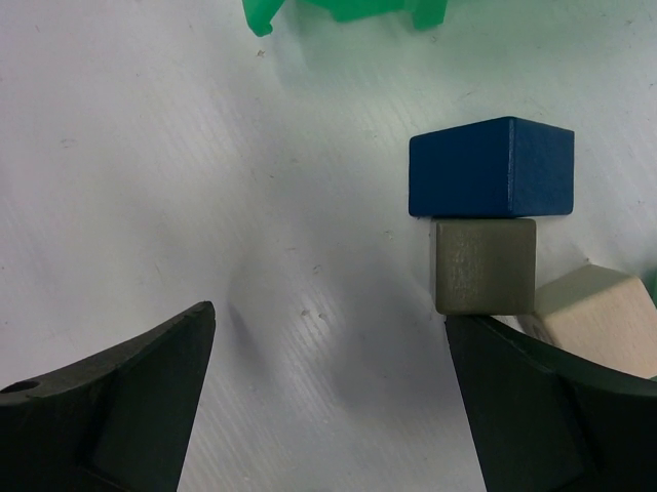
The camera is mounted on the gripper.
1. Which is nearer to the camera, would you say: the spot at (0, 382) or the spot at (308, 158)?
the spot at (308, 158)
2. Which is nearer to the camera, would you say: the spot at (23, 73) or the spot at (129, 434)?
the spot at (129, 434)
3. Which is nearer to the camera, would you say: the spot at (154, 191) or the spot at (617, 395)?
the spot at (617, 395)
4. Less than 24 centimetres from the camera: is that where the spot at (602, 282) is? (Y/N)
Y
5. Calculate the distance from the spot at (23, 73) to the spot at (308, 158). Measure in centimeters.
13.3 centimetres
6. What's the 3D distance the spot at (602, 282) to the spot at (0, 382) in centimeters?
25.5 centimetres
